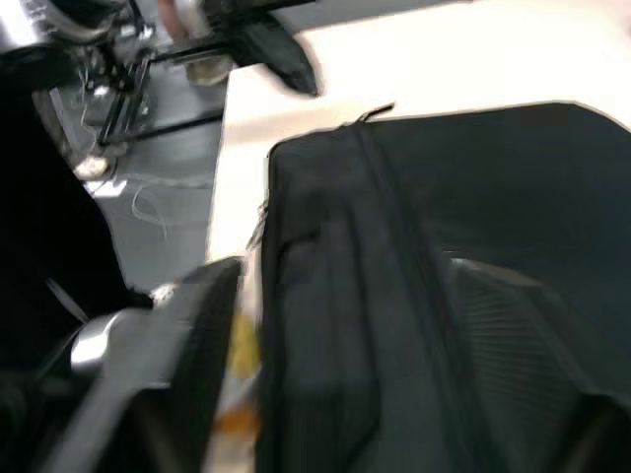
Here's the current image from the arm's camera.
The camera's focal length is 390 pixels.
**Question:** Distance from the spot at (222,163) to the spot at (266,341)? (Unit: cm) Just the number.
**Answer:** 22.1

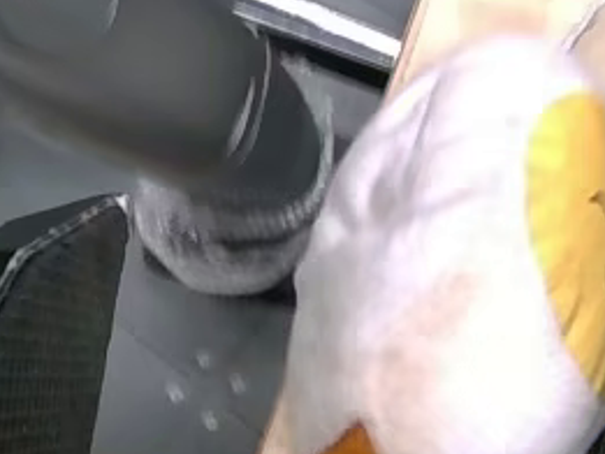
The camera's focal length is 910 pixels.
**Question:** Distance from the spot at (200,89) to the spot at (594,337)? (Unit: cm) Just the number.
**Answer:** 27.8

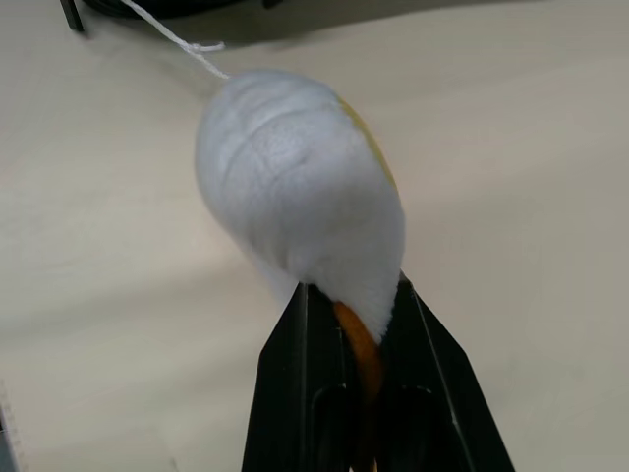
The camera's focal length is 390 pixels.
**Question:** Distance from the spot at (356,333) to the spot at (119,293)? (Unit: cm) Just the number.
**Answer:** 9.7

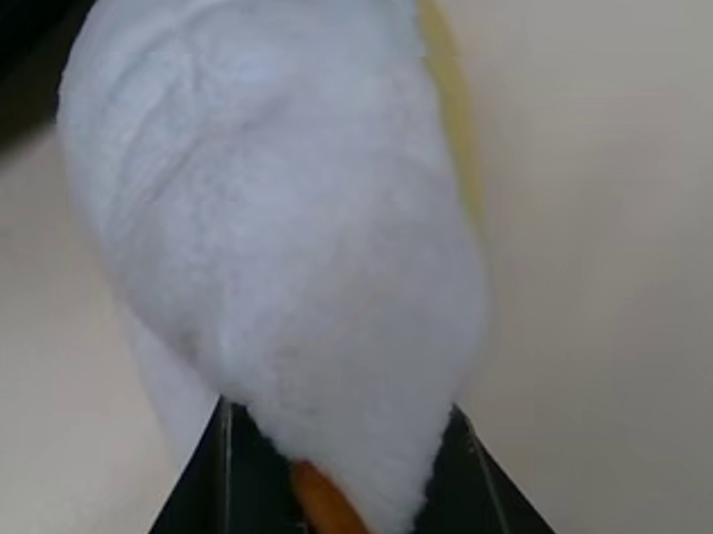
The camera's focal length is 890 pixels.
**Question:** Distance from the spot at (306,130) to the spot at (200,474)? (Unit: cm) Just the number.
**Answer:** 3.2

